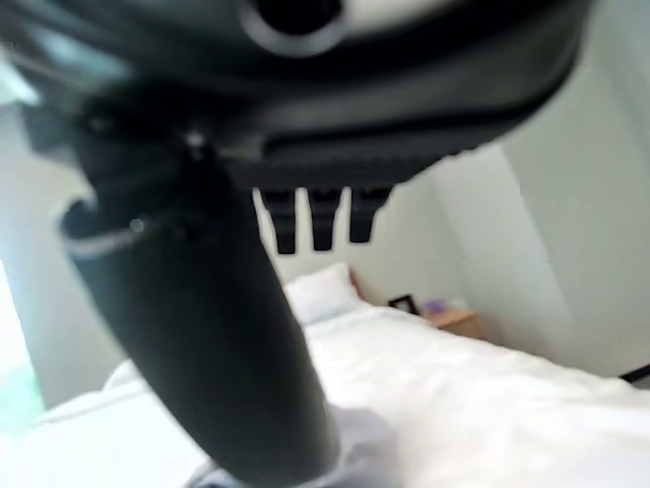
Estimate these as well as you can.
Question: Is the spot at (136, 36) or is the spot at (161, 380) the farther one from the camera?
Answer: the spot at (161, 380)

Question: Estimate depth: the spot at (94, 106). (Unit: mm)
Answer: 48 mm

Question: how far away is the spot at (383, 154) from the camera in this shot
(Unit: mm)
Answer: 59 mm

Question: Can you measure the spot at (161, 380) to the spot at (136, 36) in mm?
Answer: 59 mm

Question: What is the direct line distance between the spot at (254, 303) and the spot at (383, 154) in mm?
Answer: 39 mm

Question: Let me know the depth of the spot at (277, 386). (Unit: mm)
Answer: 69 mm

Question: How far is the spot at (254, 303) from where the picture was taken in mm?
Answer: 63 mm

